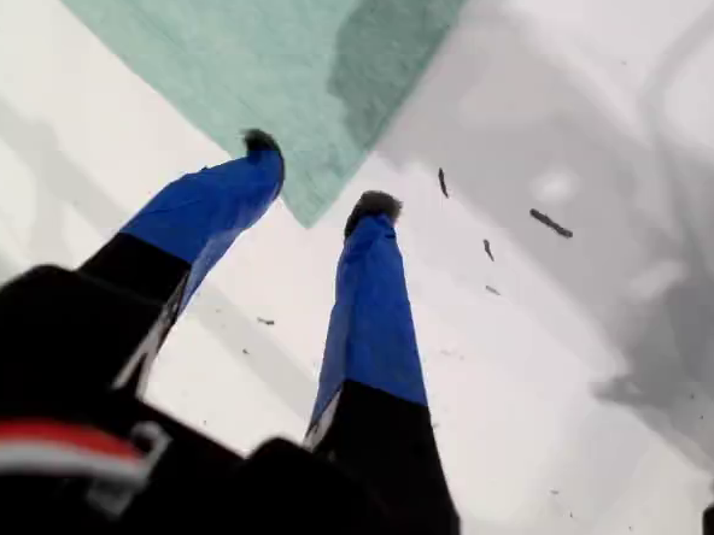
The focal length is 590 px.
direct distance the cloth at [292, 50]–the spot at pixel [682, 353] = 181 mm.
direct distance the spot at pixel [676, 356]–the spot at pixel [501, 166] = 89 mm.
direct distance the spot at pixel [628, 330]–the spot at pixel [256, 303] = 184 mm.
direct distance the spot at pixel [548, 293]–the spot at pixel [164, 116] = 200 mm.
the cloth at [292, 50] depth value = 233 mm.
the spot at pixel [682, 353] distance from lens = 206 mm.
